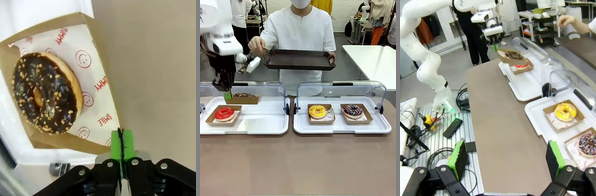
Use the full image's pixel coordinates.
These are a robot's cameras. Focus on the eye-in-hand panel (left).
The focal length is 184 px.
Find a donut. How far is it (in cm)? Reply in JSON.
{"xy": [46, 93], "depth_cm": 16.2}
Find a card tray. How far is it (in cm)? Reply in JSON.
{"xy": [97, 65], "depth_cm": 15.9}
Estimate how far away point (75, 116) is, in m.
0.168
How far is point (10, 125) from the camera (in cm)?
42.5
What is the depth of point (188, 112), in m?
0.418
